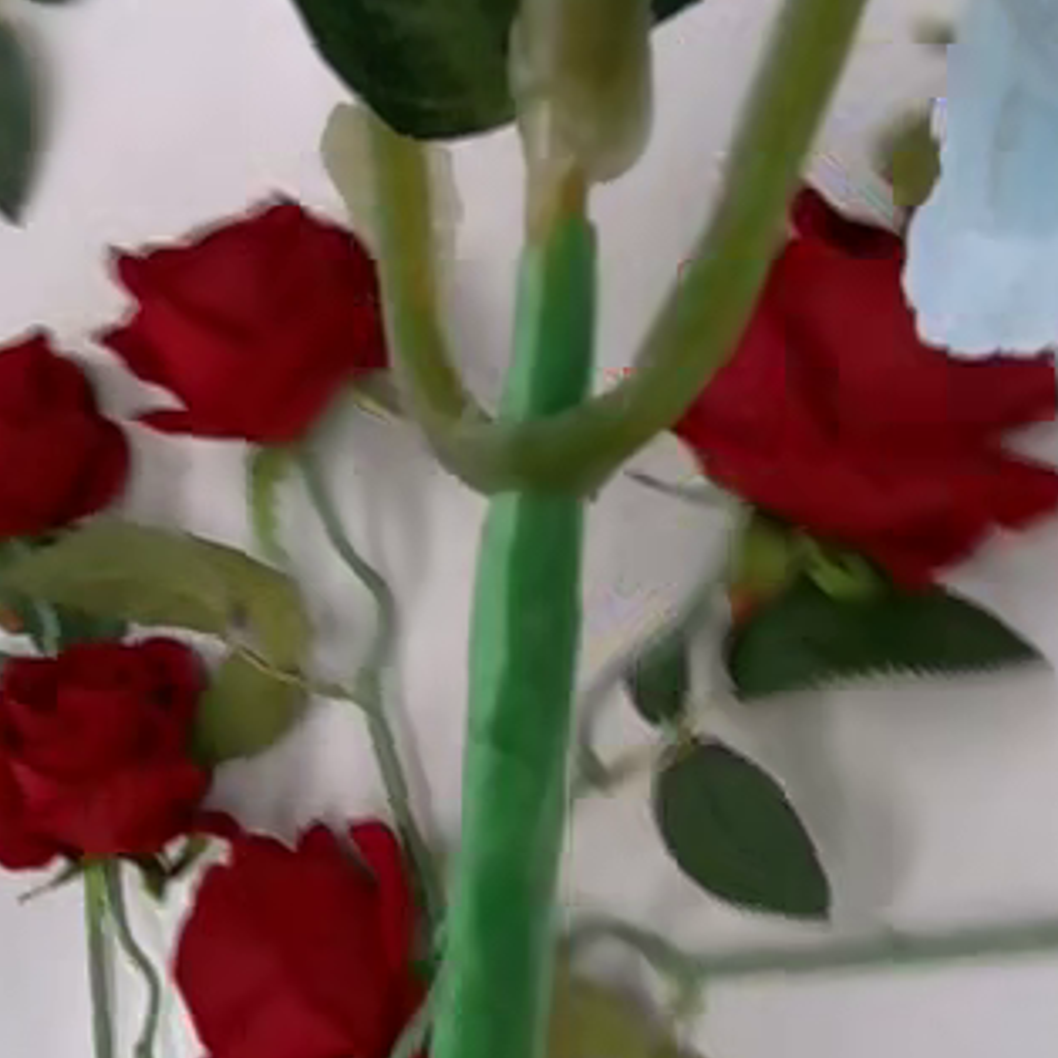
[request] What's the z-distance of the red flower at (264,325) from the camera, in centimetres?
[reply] about 34.6 centimetres
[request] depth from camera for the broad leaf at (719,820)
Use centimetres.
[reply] about 30.6 centimetres
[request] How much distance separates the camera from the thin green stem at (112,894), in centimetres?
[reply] about 49.4 centimetres
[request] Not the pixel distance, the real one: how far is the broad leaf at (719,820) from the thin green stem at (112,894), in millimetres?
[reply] about 267 millimetres
